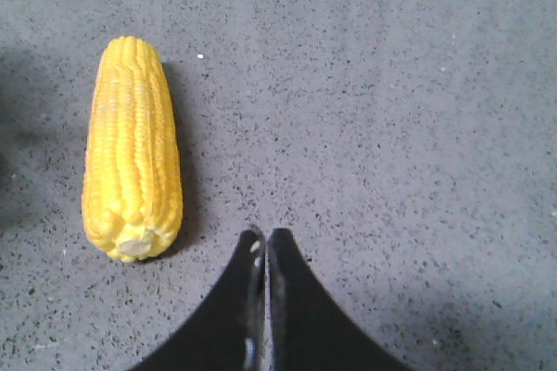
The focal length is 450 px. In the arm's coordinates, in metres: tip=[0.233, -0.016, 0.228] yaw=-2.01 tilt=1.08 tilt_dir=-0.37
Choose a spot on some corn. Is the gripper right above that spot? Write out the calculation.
Corn: at (132, 199)
Spot straight below the gripper: below the image
Offset right in the image ≈ -0.073 m
Offset up in the image ≈ 0.071 m
Image right, in the arm's axes = (cos(yaw), sin(yaw)) = (cos(-2.01), sin(-2.01)) = (-0.425, -0.905)
Image up, in the arm's axes = (-sin(yaw), cos(yaw)) = (0.905, -0.425)
Move = offset right · image right + offset up · image up = -0.073 · (-0.425, -0.905) + 0.071 · (0.905, -0.425) = (0.095, 0.036) m
Goal = tip + move = (0.233, -0.016) + (0.095, 0.036) = (0.328, 0.020) m
Length of the move = √(0.095² + 0.036²) = 0.102 m
Lined up (within 0.02 m)? 0.102 ≥ 0.02, so no
